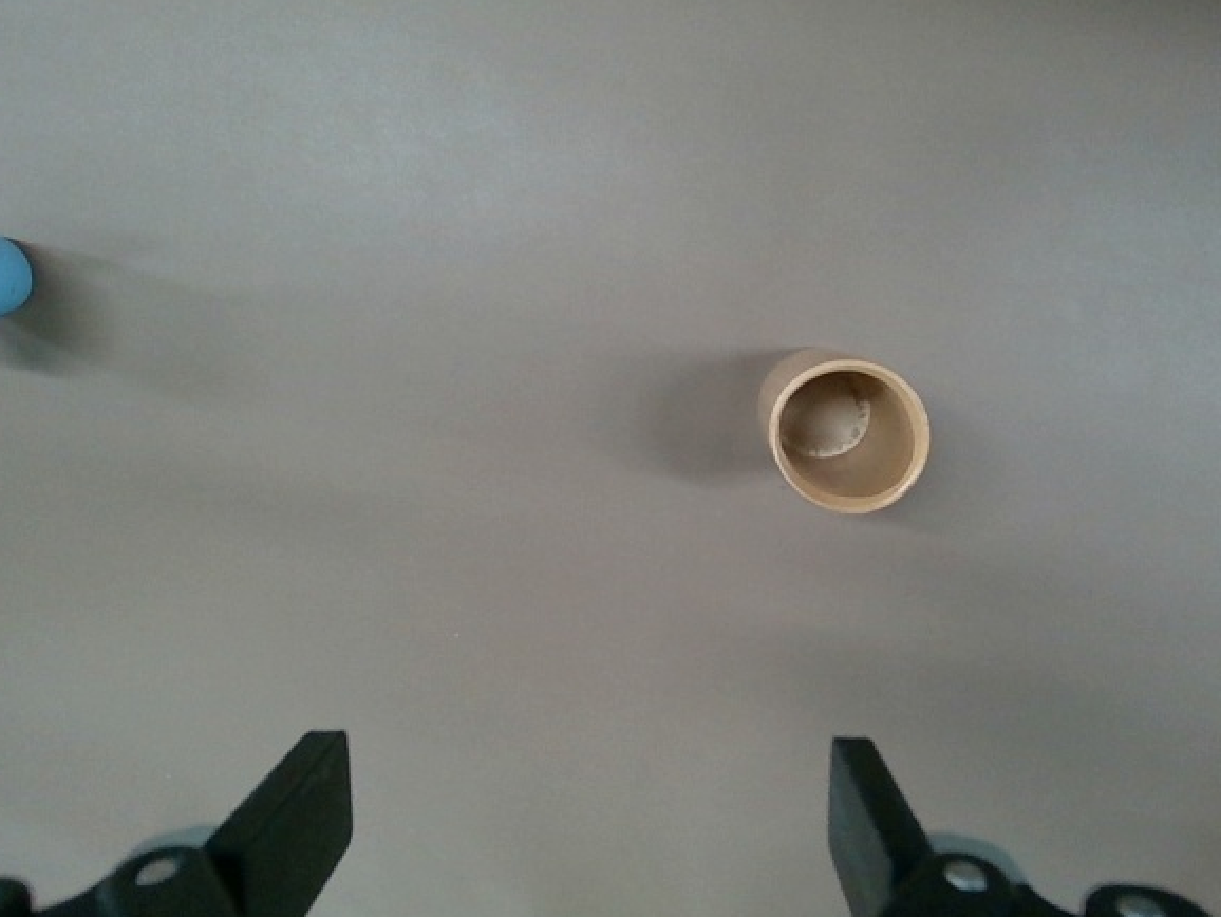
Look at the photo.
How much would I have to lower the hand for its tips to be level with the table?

~0.402 m

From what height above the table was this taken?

~0.549 m

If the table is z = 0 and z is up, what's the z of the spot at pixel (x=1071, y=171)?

~0.000 m

